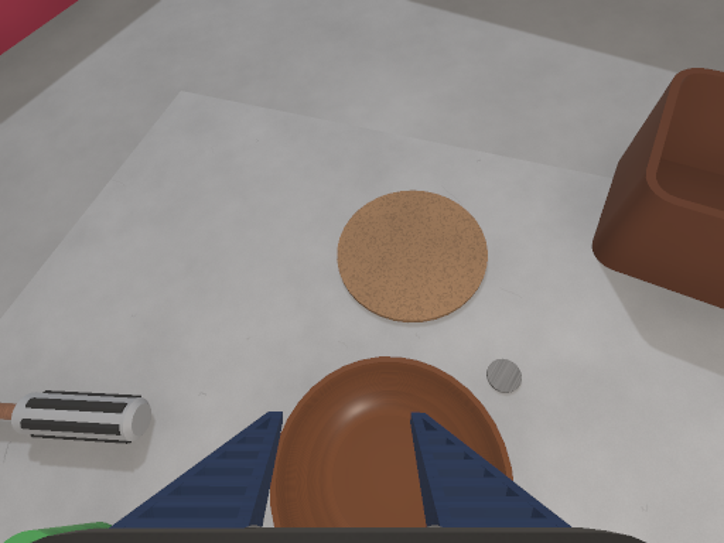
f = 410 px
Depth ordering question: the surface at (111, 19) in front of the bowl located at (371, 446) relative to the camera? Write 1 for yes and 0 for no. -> 0
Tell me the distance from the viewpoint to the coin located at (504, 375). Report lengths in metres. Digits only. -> 0.242
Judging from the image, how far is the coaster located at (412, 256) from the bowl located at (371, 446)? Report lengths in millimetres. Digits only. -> 123
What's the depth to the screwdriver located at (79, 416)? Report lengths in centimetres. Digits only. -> 23.2
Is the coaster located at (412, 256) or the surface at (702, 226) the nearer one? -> surface at (702, 226)
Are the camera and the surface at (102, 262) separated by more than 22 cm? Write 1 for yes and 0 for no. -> 1
